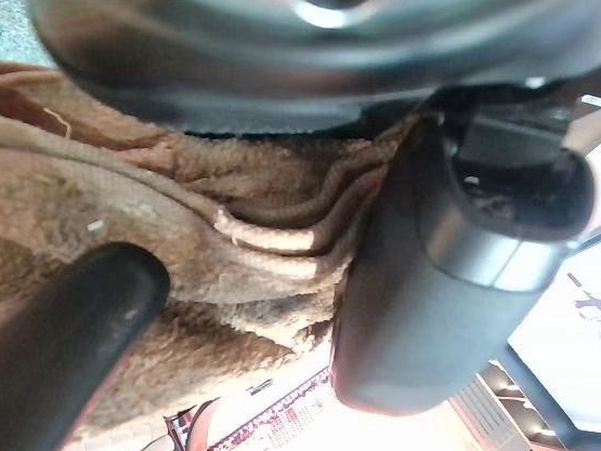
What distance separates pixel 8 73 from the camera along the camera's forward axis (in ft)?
0.37

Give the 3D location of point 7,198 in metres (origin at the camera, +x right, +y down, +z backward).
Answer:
(-0.076, -0.007, -0.091)

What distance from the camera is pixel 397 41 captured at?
4.7 centimetres

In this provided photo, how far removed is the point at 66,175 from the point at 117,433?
0.08 m

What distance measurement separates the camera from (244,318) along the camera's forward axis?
97 mm

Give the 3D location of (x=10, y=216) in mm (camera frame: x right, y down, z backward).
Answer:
(-76, -2, -91)

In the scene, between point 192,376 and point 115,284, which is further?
point 192,376

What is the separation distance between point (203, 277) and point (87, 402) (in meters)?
0.04

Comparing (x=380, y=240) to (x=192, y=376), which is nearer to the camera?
(x=380, y=240)

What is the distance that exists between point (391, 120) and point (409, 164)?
12 mm

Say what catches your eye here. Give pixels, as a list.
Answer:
- cloth (123, 212)

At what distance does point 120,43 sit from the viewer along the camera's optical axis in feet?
0.17

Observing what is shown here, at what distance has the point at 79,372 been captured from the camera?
0.233 ft

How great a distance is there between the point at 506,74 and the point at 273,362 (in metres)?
0.09

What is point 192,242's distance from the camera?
0.280 feet

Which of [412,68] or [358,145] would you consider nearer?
[412,68]

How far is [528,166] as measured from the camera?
0.180 ft

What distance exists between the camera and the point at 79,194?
8.9 centimetres
